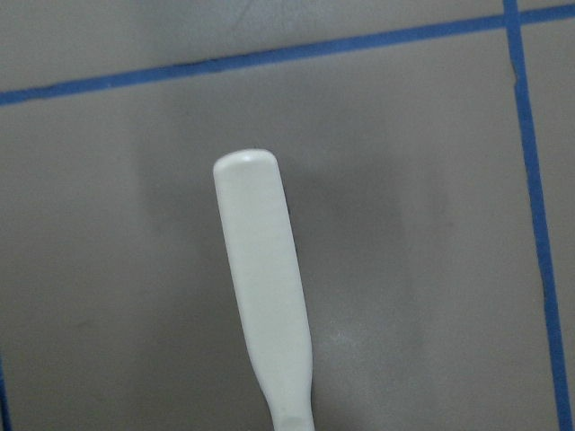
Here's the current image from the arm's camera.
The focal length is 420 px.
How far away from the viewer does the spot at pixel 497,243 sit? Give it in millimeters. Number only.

298

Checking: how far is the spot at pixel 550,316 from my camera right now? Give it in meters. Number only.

0.299

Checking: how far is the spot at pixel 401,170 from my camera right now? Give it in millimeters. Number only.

298

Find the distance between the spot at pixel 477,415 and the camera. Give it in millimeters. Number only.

302

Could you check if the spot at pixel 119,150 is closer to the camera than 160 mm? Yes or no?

No

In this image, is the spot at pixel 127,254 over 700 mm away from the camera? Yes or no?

No

